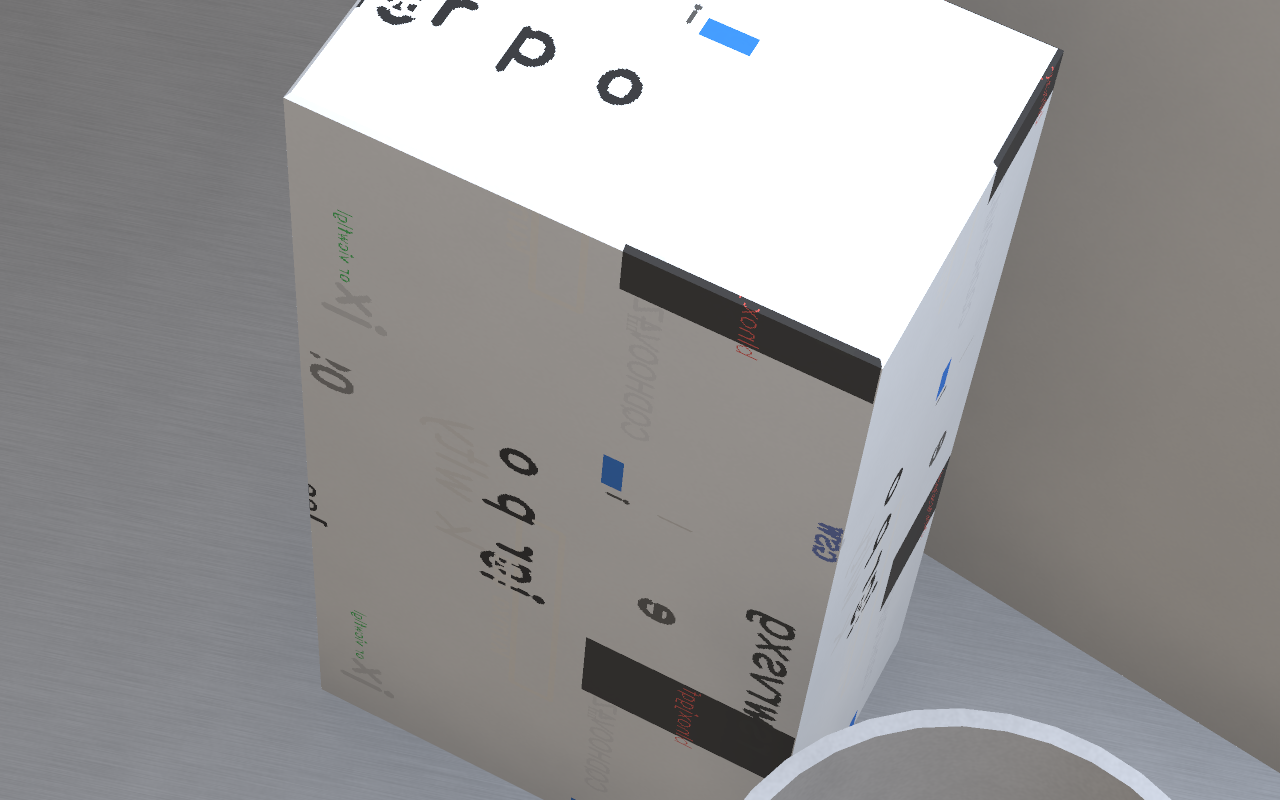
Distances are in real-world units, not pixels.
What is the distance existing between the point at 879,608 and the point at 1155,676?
0.078 meters

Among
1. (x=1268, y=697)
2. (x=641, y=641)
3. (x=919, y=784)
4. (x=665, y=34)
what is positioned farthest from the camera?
(x=1268, y=697)

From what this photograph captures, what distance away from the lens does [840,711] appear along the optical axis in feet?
1.748

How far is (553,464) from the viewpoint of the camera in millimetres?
456

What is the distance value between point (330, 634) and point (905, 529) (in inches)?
4.37

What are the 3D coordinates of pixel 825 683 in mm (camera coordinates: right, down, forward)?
(31, 47, 491)

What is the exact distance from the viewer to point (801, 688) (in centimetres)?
47.3

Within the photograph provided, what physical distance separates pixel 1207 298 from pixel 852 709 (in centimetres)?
11.6

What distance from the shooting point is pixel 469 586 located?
19.71 inches

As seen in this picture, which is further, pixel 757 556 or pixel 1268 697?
pixel 1268 697

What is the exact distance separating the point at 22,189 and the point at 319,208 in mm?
210

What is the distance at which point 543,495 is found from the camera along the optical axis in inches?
18.29

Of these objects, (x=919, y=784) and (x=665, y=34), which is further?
(x=919, y=784)

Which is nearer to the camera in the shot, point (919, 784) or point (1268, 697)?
point (919, 784)

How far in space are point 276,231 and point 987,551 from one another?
0.165 meters

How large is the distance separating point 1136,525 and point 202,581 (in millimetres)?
180

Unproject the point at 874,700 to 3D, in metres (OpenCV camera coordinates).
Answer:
(0.045, 0.058, 0.570)

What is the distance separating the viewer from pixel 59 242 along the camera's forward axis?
61.7cm

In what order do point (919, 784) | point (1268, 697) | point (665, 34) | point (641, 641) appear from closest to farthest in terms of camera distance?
point (665, 34) < point (919, 784) < point (641, 641) < point (1268, 697)

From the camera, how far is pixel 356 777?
1.818 ft

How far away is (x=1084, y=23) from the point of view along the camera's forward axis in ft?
1.481

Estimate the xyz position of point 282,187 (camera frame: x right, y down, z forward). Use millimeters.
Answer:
(-76, -45, 628)

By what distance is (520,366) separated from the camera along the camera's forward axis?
17.25 inches
